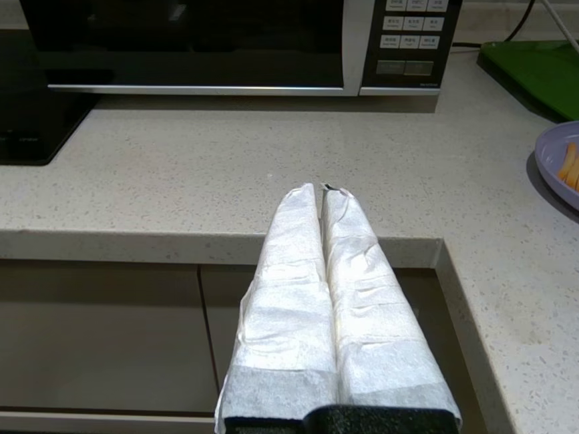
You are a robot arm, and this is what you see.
Of the two, the surface at (471, 326) and the surface at (98, 294), the one nearest the camera is the surface at (471, 326).
Relative to the camera, the surface at (504, 162) sits at a depth of 44 centimeters.
Between the surface at (481, 295) and the surface at (505, 149), the one closer to the camera is the surface at (481, 295).
Measured from the camera, the surface at (210, 298) is 43 centimeters away.
The straight-line distance between the surface at (505, 149) and the surface at (471, 326) is 23 centimeters.
The distance between the lens and the surface at (459, 207) is 39 centimeters.
The real-world distance between the surface at (98, 294) and the surface at (504, 162) is approximately 43 centimeters.
